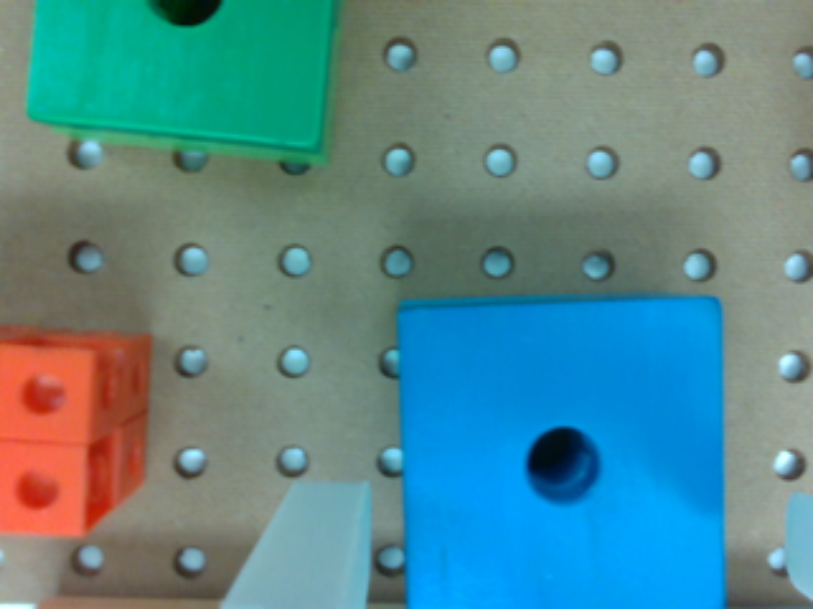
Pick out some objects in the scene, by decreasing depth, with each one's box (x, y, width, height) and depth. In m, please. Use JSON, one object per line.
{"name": "blue block", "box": [399, 297, 328, 312], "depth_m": 0.189}
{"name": "orange plastic cube", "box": [114, 414, 33, 91], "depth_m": 0.184}
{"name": "orange plastic cube", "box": [0, 325, 41, 15], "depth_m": 0.174}
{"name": "orange plastic cube", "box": [0, 434, 117, 104], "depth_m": 0.160}
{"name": "green block", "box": [28, 0, 312, 165], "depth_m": 0.160}
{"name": "orange plastic cube", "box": [0, 327, 150, 117], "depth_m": 0.159}

